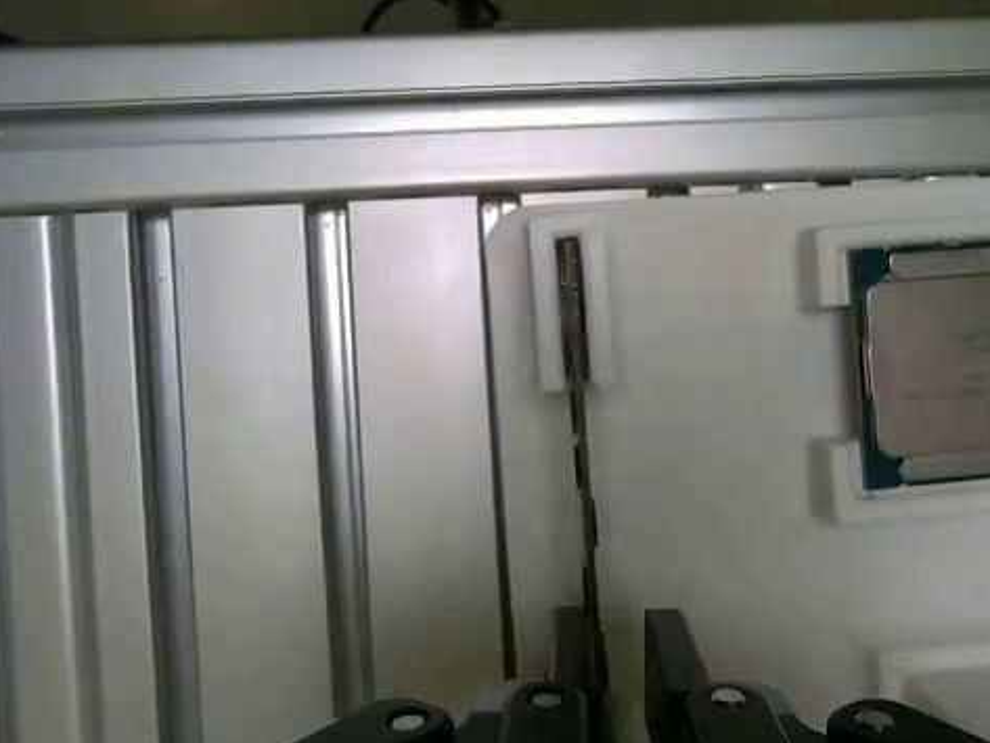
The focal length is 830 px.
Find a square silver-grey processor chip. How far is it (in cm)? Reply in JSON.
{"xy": [963, 377], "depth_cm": 17.7}
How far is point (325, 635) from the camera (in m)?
0.189
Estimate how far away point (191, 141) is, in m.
0.188
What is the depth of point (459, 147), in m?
0.190
